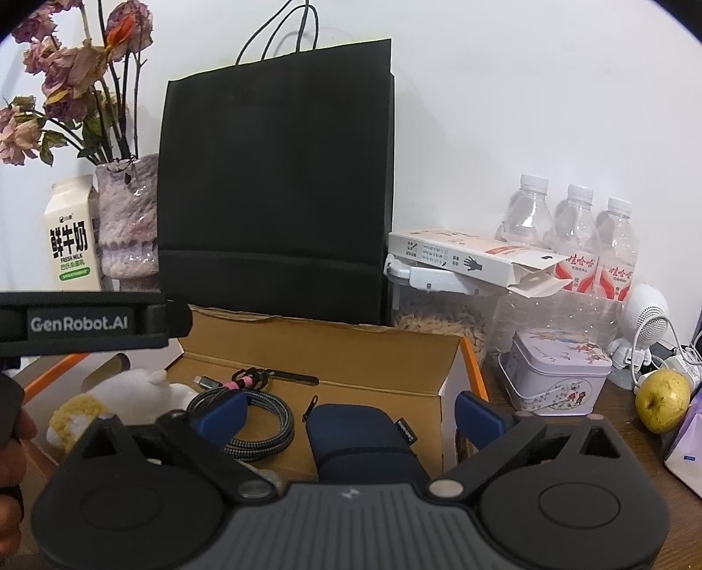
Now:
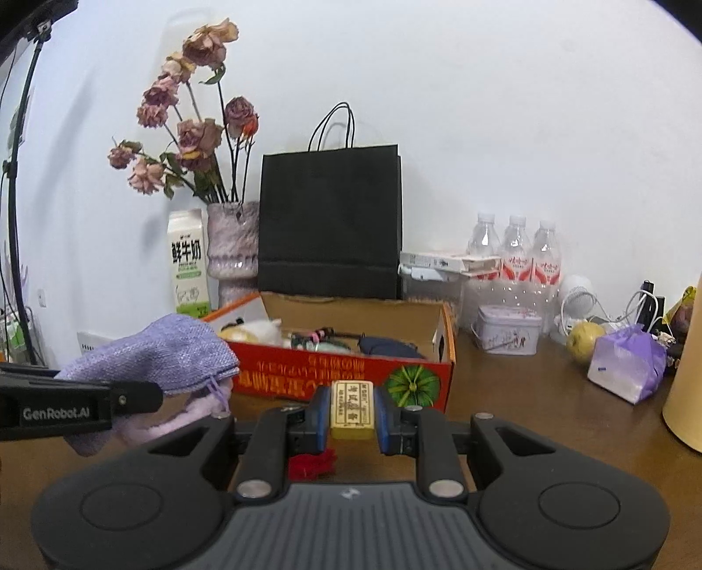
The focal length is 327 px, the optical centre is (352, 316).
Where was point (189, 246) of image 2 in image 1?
[71, 231]
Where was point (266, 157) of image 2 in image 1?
[172, 83]
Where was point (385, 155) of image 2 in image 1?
[367, 59]
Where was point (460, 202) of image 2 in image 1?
[490, 155]
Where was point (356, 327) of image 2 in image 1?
[308, 366]
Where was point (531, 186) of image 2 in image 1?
[596, 145]
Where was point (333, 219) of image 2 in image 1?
[267, 176]
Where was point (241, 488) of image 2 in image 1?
on the gripper
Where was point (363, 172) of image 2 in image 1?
[324, 89]
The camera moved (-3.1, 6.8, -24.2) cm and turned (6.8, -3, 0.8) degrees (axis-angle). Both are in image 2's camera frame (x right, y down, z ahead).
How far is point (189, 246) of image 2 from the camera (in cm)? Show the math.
Same point in image 1: (71, 231)
Lens distortion: too large to triangulate
Depth by eye ≈ 56.0 cm
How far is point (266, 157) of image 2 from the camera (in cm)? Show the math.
Same point in image 1: (172, 83)
Lens distortion: too large to triangulate
Depth by eye ≈ 52.8 cm
